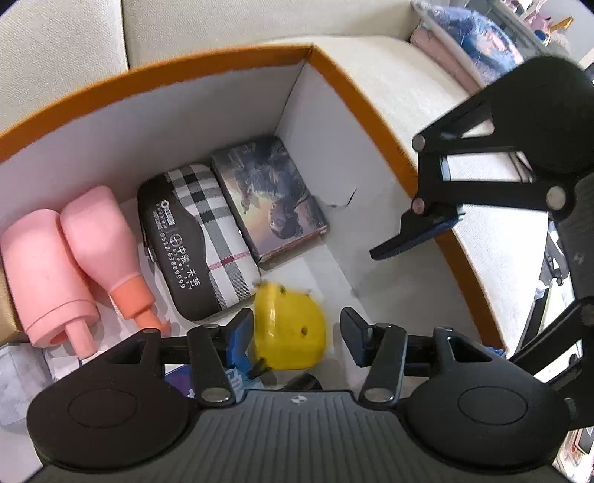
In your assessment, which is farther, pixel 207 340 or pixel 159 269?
pixel 159 269

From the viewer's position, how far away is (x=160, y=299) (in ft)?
0.57

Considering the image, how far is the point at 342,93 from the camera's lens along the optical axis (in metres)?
0.16

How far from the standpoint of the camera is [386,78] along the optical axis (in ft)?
1.23

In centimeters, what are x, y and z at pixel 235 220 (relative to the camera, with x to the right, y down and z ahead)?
(-4.7, -2.2, 20.2)

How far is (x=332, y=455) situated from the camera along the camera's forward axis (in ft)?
0.14

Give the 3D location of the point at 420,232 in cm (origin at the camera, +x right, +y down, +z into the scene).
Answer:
(6.7, -0.9, 13.8)

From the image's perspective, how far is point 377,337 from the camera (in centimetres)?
9.9

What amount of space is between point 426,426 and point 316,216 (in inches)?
7.27

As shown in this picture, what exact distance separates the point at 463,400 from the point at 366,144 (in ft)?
0.51

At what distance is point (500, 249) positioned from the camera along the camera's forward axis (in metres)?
0.33

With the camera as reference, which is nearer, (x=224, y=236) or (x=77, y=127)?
(x=77, y=127)

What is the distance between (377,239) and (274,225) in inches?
3.00

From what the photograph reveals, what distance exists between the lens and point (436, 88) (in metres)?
0.41

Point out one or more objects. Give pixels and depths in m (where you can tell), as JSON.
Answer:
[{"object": "glasses case", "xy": [196, 242]}, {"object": "box wall", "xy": [371, 207], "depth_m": 0.183}, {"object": "pink bottles", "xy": [74, 253]}, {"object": "orange-rimmed box", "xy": [356, 93], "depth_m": 0.153}, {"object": "yellow tape measure", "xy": [290, 328]}]

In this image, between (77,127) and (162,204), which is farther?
(162,204)

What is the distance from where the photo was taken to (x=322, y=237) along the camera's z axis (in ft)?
0.78

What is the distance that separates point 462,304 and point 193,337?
15.2 centimetres
